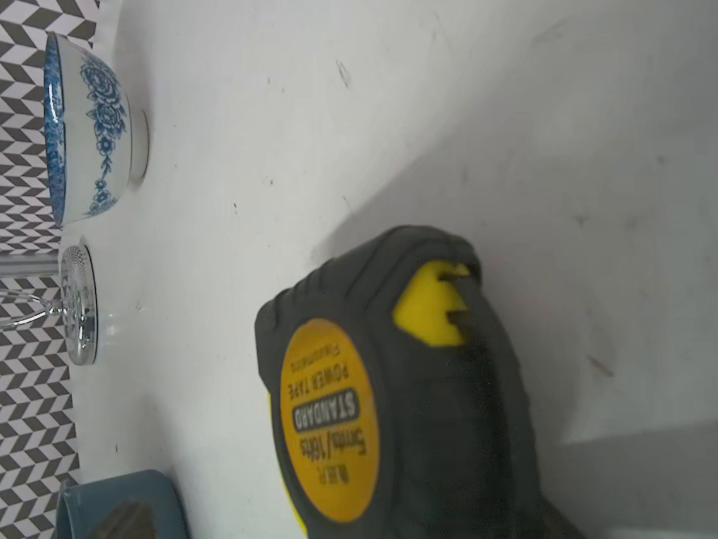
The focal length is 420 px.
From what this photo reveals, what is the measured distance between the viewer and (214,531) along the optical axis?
22.5 centimetres

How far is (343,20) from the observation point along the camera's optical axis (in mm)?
134

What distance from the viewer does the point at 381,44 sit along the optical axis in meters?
0.123

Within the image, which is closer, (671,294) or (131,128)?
(671,294)

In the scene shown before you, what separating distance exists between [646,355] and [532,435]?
0.025 metres

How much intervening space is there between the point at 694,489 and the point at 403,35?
0.364 ft

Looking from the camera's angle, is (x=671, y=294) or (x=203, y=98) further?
(x=203, y=98)

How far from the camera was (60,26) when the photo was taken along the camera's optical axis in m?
0.388

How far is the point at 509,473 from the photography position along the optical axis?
7.7 cm

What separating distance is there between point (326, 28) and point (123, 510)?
0.141m

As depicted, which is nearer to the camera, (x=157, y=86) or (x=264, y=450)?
(x=264, y=450)

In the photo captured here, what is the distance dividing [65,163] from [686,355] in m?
0.285

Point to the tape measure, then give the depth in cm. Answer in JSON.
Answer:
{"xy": [385, 418], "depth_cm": 7.7}

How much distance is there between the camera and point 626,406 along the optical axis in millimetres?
87

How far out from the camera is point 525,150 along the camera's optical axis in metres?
0.097

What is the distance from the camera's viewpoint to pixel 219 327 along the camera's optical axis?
0.688 feet

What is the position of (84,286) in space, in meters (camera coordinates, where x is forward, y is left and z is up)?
(0.443, 0.317, -0.019)

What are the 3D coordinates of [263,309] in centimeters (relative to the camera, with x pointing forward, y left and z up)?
(10.9, 2.6, -1.0)
